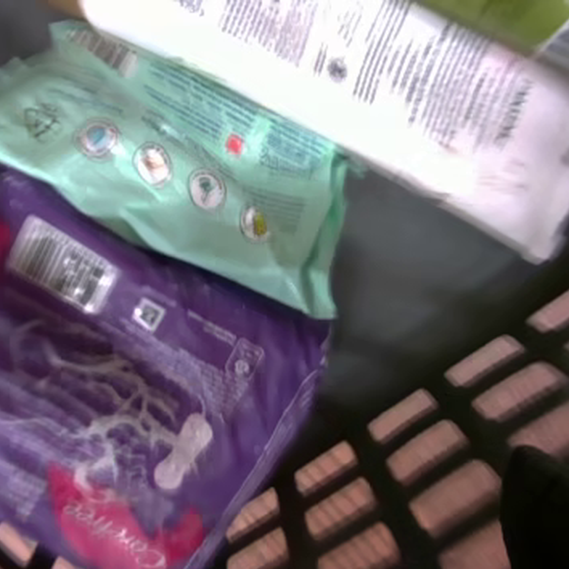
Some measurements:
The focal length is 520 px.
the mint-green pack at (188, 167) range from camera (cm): 16.3
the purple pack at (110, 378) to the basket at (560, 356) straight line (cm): 15.3
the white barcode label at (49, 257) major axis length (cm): 3.4
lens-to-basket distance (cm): 17.7
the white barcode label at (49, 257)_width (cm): 1.8
